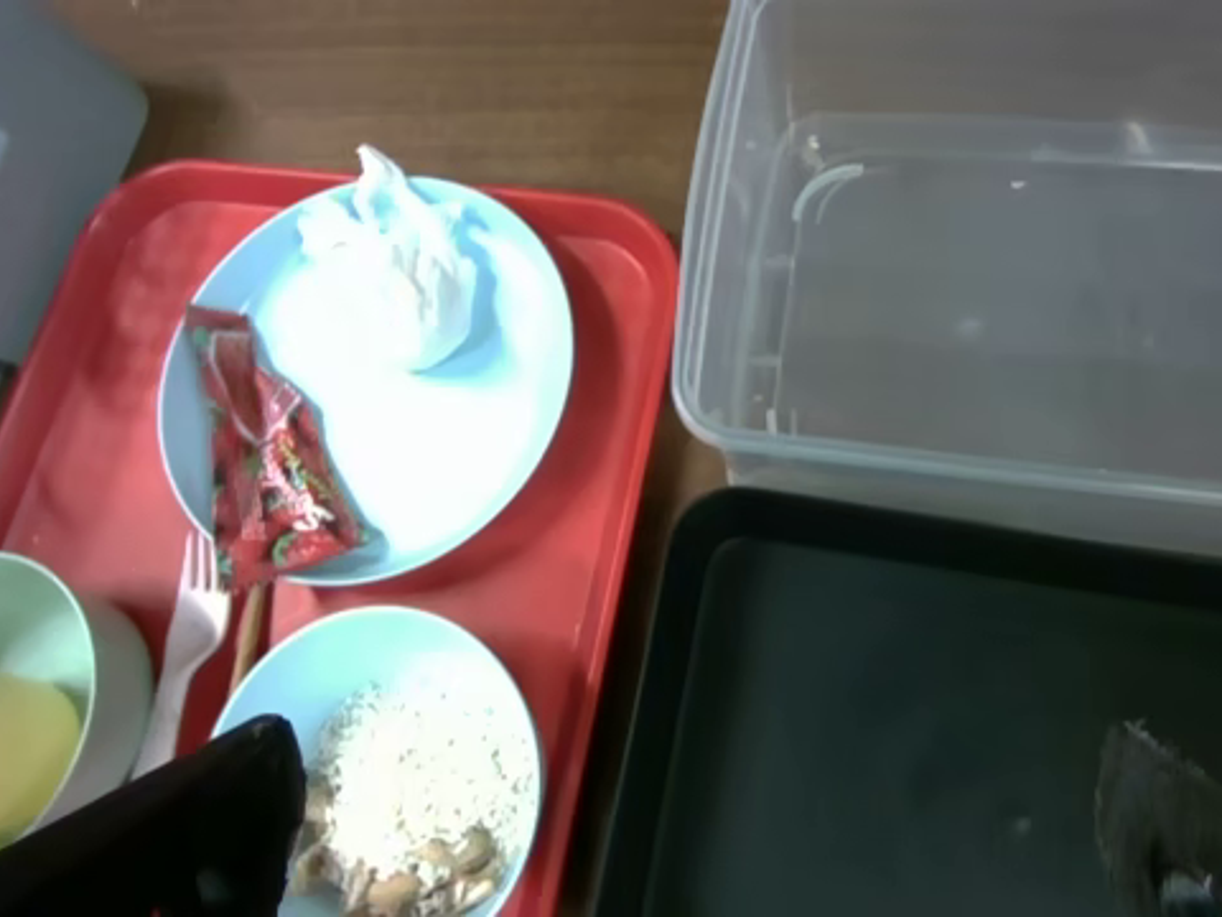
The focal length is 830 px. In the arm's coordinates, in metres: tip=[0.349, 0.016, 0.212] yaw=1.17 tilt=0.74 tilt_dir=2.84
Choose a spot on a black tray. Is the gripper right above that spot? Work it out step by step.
Black tray: at (899, 663)
Spot straight below the gripper: (755, 734)
Error right in the image ≈ 0.054 m
Error up in the image ≈ 0.025 m
Image right, in the arm's axes = (cos(yaw), sin(yaw)) = (cos(1.17), sin(1.17)) = (0.390, 0.921)
Image up, in the arm's axes = (-sin(yaw), cos(yaw)) = (-0.921, 0.390)
Move = error right * image right + error up * image up = 0.054 * (0.390, 0.921) + 0.025 * (-0.921, 0.390) = (-0.002, 0.059) m
Goal = tip + move = (0.349, 0.016) + (-0.002, 0.059) = (0.347, 0.075) m
Distance to move = sqrt((-0.002)^2 + 0.059^2) = 0.059 m
Lined up (within 0.02 m)? 0.059 >= 0.02, so no
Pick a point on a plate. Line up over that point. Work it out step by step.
Plate: at (436, 434)
Spot straight below the gripper: (755, 734)
Error right in the image ≈ -0.133 m
Error up in the image ≈ 0.120 m
Image right, in the arm's axes = (cos(yaw), sin(yaw)) = (cos(1.17), sin(1.17)) = (0.390, 0.921)
Image up, in the arm's axes = (-sin(yaw), cos(yaw)) = (-0.921, 0.390)
Move = error right * image right + error up * image up = -0.133 * (0.390, 0.921) + 0.120 * (-0.921, 0.390) = (-0.162, -0.076) m
Goal = tip + move = (0.349, 0.016) + (-0.162, -0.076) = (0.187, -0.060) m
Distance to move = sqrt((-0.162)^2 + (-0.076)^2) = 0.179 m
Lined up before moving (within 0.02 m)? 0.179 >= 0.02, so no
